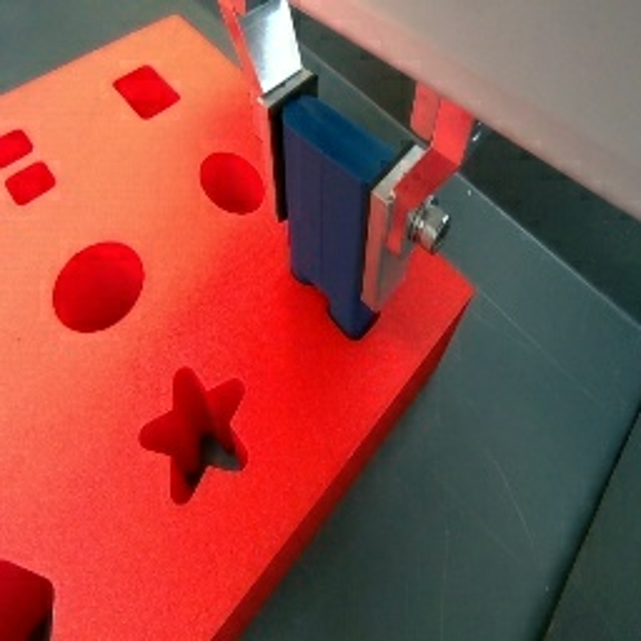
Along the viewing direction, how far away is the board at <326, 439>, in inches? 5.4 inches
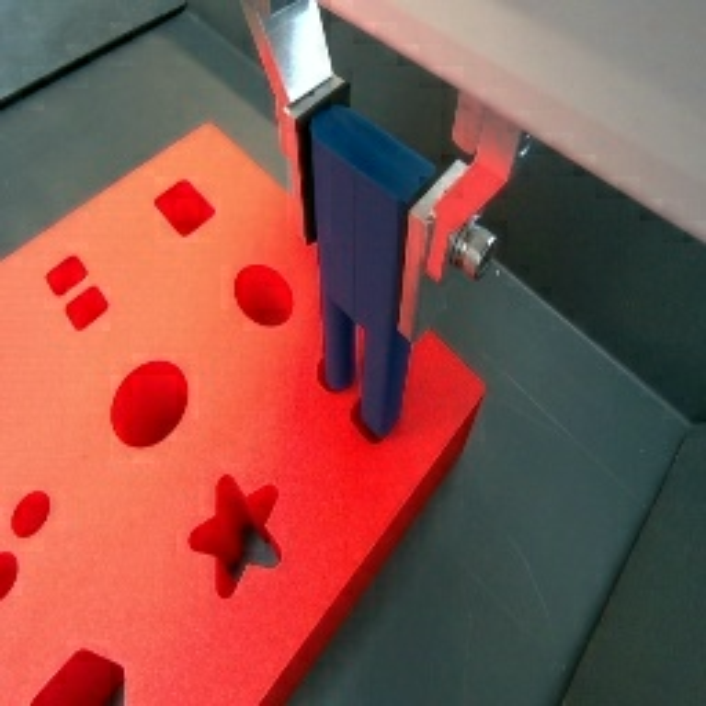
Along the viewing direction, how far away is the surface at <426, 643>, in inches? 7.9 inches
